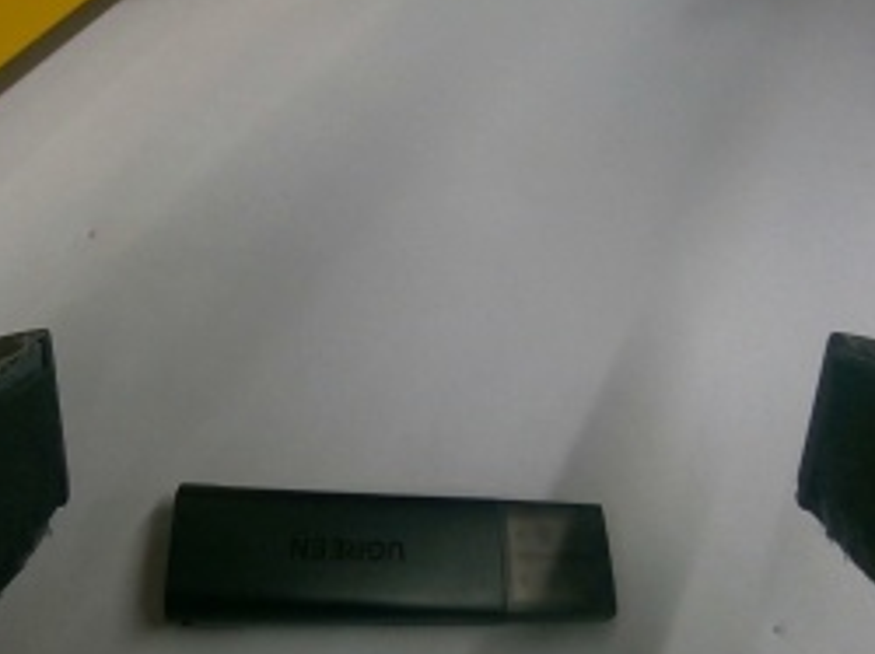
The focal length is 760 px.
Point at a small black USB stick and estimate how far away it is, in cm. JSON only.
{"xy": [386, 554], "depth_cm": 10.4}
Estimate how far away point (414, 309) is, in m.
0.136
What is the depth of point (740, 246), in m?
0.149
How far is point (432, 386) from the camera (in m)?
0.129
